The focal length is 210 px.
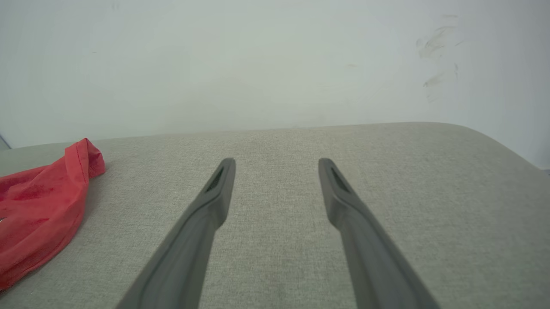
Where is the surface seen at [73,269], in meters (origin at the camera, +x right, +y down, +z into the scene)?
(-0.178, 0.105, 0.176)

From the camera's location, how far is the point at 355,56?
1.651ft

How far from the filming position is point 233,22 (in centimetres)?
47.9

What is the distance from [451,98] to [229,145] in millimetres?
591

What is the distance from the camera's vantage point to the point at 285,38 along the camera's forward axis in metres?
0.490

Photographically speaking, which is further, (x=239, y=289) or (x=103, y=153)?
(x=103, y=153)

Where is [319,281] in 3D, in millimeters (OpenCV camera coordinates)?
(35, 99, 157)

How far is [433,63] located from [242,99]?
48.7cm

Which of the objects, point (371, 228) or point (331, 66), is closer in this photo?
point (371, 228)

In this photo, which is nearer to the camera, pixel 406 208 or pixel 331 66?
pixel 406 208

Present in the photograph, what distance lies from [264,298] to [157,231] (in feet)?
0.410

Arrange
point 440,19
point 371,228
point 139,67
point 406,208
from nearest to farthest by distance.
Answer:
1. point 371,228
2. point 406,208
3. point 440,19
4. point 139,67

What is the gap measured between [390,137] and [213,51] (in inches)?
17.42

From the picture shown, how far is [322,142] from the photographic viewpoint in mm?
333

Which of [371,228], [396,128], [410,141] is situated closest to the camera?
[371,228]

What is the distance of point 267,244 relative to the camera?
185 millimetres

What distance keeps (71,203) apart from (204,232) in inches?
9.42

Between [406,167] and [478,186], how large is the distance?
0.250 ft

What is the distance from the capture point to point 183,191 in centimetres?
25.1

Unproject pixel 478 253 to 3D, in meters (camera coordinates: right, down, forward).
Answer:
(0.172, 0.086, 0.165)

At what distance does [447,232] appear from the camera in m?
0.184

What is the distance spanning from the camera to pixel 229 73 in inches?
21.20

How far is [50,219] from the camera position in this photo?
0.190m
